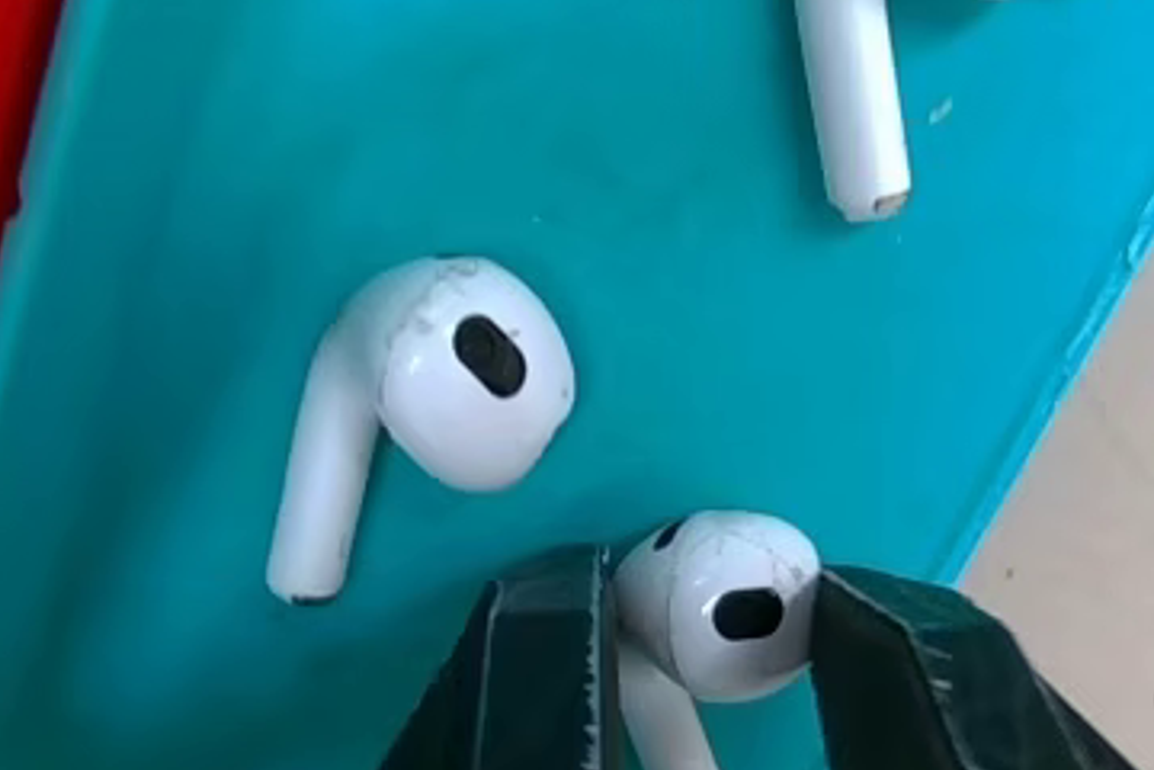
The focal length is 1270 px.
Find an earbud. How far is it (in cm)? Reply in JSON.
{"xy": [440, 354], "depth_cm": 8.7}
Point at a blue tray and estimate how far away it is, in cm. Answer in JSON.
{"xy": [405, 8], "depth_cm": 8.7}
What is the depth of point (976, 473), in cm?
10.7
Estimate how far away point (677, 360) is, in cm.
10.0
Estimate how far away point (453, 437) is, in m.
0.090
